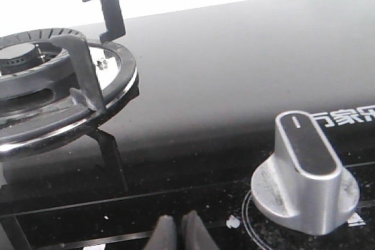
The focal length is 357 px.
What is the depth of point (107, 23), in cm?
34.3
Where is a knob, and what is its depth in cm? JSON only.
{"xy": [306, 172], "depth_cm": 12.8}
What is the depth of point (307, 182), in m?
0.128
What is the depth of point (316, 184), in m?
0.127
